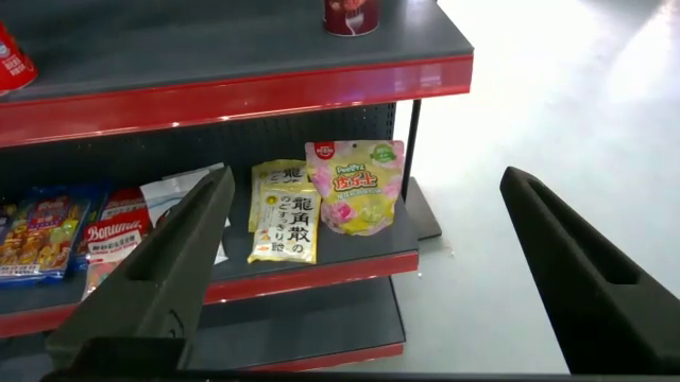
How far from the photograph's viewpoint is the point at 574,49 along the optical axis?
2.171 metres

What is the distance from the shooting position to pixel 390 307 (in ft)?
3.521

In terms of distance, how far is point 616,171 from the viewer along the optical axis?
1621mm

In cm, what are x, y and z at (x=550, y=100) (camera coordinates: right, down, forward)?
(118.8, -50.9, 190.6)

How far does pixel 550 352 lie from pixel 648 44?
2.248 m

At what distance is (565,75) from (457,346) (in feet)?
5.760

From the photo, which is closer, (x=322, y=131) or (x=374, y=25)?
(x=374, y=25)

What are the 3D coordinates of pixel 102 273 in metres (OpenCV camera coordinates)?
(-0.454, 0.158, 0.682)

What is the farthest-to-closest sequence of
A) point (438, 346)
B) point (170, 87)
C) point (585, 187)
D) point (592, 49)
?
point (592, 49)
point (585, 187)
point (438, 346)
point (170, 87)

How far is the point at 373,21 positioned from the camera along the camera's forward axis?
40.2 cm

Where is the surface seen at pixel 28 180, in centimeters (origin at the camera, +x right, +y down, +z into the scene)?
(-71.9, -2.8, 82.1)

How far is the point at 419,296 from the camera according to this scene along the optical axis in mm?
1260

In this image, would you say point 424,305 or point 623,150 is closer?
point 424,305

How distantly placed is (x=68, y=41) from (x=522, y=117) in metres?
1.934

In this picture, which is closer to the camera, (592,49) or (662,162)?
(662,162)

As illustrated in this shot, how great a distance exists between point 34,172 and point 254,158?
498 mm

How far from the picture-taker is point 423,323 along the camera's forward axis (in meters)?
1.202

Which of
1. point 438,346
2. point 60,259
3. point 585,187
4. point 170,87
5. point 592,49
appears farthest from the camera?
point 592,49

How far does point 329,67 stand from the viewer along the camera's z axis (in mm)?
363

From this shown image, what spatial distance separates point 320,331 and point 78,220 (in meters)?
0.682

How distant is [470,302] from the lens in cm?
124.3

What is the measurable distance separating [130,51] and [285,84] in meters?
0.196

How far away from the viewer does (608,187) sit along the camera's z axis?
1564 millimetres
